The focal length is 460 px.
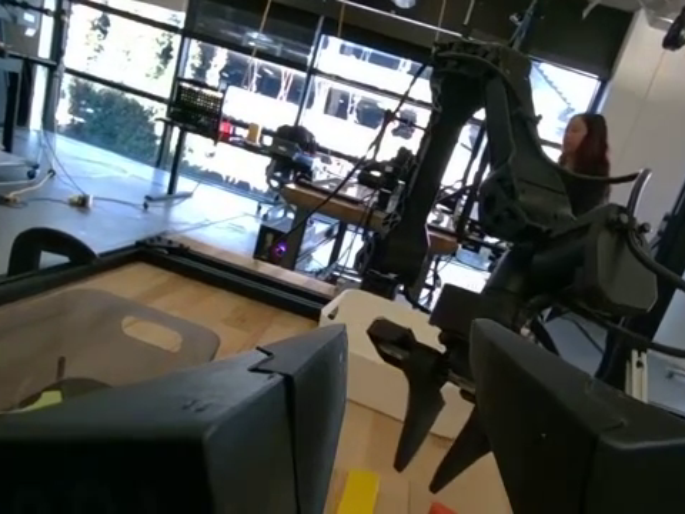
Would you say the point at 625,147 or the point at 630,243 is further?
the point at 625,147

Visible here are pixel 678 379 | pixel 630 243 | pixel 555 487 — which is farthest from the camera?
pixel 678 379

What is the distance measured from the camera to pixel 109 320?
0.405 m

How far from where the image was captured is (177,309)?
58.8 centimetres

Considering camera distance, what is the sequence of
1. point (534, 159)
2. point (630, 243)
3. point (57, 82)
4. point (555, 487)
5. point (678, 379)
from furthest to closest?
1. point (57, 82)
2. point (678, 379)
3. point (534, 159)
4. point (630, 243)
5. point (555, 487)

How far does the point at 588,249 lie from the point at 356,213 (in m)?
1.597

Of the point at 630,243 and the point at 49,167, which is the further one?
the point at 49,167

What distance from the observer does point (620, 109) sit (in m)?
3.717

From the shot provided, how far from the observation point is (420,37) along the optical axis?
12.241 feet

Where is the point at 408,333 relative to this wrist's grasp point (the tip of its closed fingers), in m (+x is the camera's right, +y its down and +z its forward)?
(0.038, 0.042, 0.262)

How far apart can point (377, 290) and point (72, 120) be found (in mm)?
4221

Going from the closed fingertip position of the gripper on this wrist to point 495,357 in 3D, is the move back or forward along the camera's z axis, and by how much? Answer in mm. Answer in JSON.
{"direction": "back", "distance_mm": 23}

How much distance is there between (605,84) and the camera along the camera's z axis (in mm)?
3807

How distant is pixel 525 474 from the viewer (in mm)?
75

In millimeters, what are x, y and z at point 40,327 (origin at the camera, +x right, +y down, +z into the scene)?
(-239, 56, 375)

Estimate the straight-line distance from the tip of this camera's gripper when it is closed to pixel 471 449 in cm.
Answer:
24.5

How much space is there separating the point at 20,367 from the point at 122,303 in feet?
0.279

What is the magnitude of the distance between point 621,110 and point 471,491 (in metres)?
4.227

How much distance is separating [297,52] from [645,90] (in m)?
2.866

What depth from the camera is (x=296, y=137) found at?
3585mm

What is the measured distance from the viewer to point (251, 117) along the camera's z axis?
3773mm

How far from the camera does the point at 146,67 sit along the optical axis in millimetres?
3854

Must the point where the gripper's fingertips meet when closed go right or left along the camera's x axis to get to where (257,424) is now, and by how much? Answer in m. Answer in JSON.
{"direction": "left", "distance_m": 0.026}

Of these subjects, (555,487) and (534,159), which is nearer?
(555,487)

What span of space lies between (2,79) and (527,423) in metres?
4.384

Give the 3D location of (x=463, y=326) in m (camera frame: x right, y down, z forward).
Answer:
(0.084, 0.048, 0.317)

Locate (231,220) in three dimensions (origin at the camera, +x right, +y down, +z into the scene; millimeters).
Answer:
(-910, -300, 3879)
